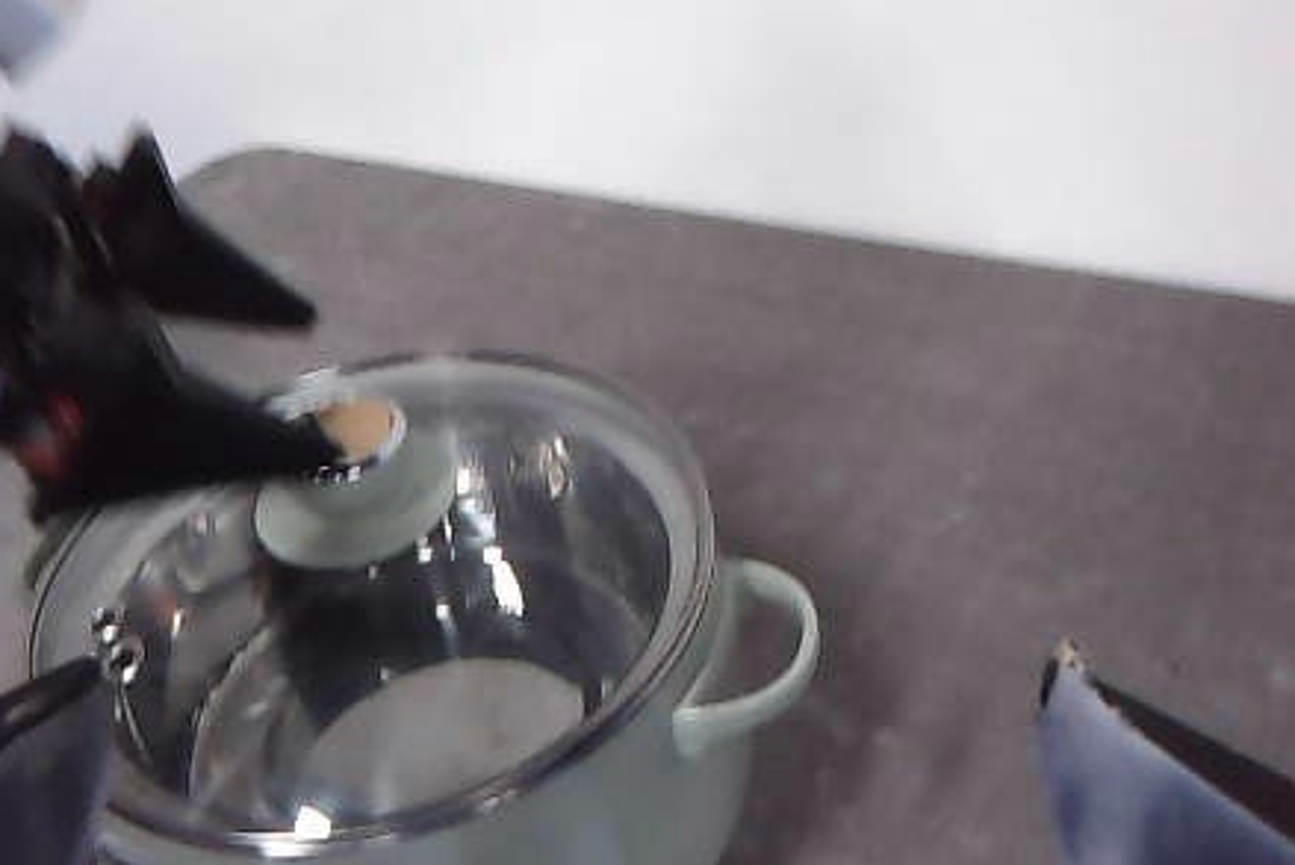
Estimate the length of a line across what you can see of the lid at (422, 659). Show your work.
Real size ≈ 12.0 cm
Edges: (303, 478), (511, 794)
Apparent size = √((511 - 303)² + (794 - 478)²) = 378 px
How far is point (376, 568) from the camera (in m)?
0.563
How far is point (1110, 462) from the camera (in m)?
0.652
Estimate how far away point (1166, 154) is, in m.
0.724
